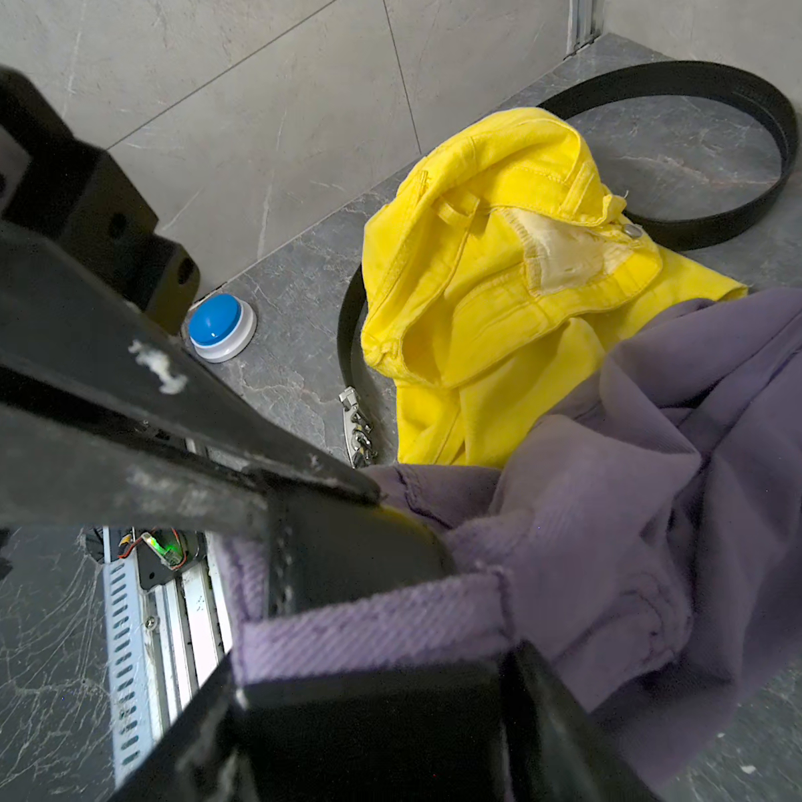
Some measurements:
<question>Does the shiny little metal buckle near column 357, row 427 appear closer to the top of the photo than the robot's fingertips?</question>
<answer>yes</answer>
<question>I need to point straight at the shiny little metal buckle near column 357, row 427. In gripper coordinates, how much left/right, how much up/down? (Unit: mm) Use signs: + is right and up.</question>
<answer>[-36, -129]</answer>
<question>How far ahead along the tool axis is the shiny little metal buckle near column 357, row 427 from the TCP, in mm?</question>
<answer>319</answer>
